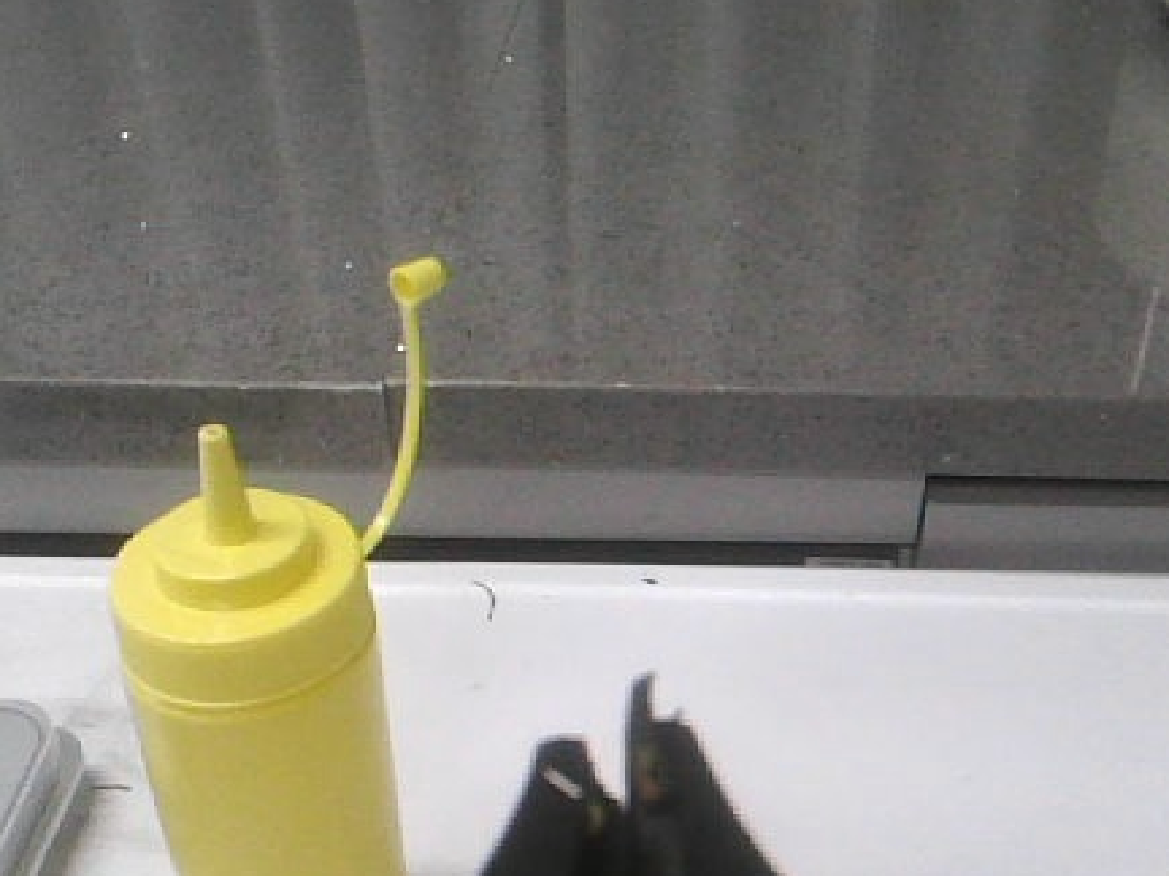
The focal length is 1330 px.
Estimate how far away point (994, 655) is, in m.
0.536
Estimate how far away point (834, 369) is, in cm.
54.1
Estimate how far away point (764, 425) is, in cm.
53.6
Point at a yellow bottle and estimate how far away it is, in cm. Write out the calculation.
Pixel: (239, 596)
Endpoints: (123, 649), (377, 660)
Apparent span = √((377 − 123)² + (660 − 649)²) = 254 px
True span ≈ 6.0 cm
Depth = focal length × true span / apparent span = 1330 × 6.0 / 254 = 31.4 cm
